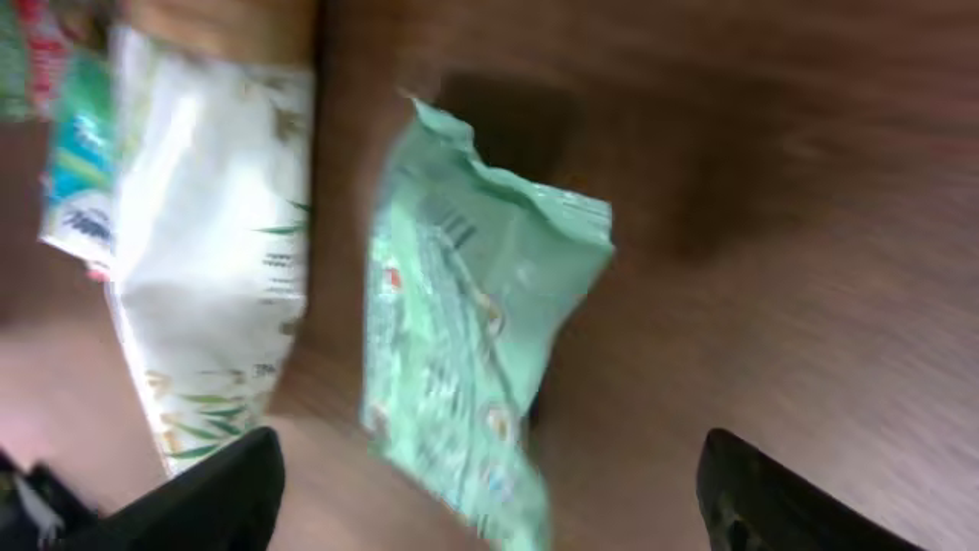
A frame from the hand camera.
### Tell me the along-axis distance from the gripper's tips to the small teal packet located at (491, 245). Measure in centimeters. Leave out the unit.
3.2

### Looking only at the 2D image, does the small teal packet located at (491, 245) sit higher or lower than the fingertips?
Higher

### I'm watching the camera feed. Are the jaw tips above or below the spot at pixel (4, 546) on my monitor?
Above

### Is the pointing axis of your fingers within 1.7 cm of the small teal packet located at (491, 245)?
Nope

